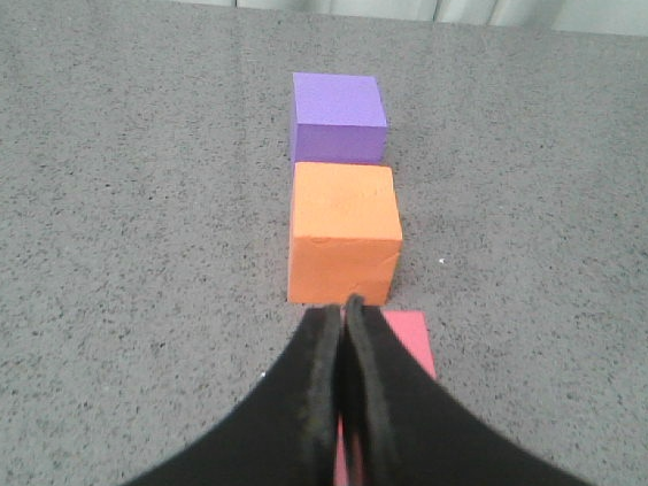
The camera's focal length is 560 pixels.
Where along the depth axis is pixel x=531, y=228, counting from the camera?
40.6 cm
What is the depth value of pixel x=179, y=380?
30.5 cm
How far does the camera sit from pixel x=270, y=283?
35.2 cm
